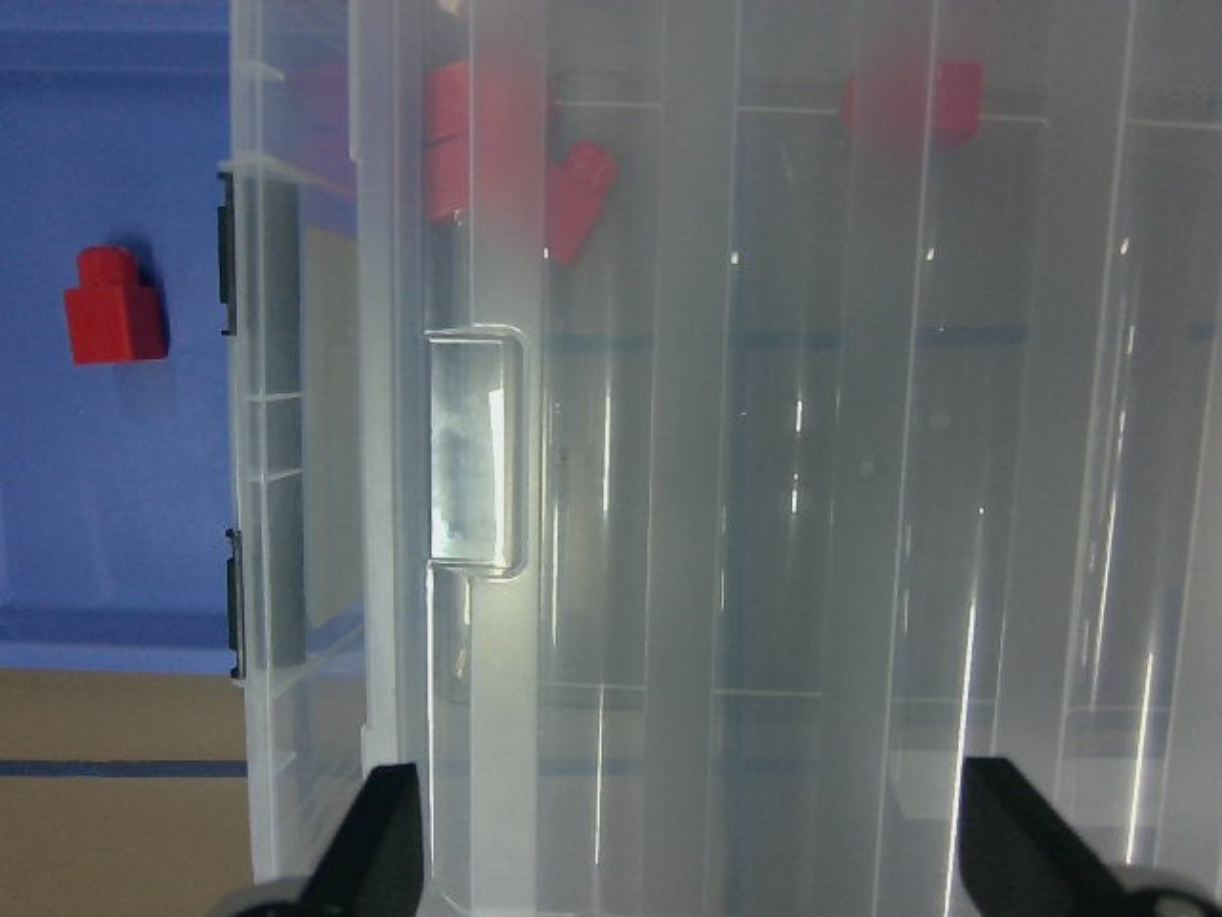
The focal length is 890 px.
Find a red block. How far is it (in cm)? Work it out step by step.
Position in the image: (111, 310)
Edge pixels: (107, 247), (119, 361)
Size in pixels = √((119 - 107)² + (361 - 247)²) = 115 px
Physical size ≈ 5.7 cm
Depth = focal length × physical size / size in pixels = 890 × 5.7 / 115 = 44.1 cm
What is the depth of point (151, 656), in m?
0.462
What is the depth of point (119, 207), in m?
0.454
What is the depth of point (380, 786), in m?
0.135
